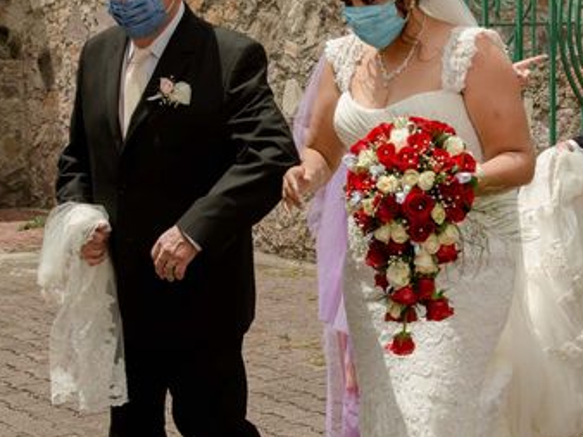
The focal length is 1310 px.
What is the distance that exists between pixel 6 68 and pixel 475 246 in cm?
999

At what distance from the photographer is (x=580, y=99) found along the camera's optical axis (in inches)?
244

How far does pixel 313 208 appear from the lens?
4.57 m

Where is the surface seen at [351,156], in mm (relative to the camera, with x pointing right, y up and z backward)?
(161, 167, -3525)

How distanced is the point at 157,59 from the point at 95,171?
1.27 ft

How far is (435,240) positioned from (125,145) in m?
0.98

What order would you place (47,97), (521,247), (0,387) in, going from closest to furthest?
1. (521,247)
2. (0,387)
3. (47,97)

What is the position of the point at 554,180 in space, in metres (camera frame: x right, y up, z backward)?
(0.88, 0.13, -4.36)

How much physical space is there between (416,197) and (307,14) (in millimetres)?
6476

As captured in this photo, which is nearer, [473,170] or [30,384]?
[473,170]

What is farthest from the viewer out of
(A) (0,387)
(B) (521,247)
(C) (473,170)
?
(A) (0,387)

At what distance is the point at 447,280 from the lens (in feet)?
11.8

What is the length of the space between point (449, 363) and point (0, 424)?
3.18 metres

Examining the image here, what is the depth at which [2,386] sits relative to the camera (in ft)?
22.4

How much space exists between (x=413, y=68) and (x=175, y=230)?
0.83 metres

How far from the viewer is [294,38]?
9.68 meters

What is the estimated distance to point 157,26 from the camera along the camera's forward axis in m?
3.78

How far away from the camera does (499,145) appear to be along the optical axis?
367cm

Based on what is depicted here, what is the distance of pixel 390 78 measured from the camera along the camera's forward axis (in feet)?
12.4

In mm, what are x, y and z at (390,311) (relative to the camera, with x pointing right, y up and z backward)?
(259, -243, -3403)

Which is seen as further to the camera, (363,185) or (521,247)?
(521,247)

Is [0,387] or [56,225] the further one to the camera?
[0,387]

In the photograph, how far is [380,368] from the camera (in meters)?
3.63
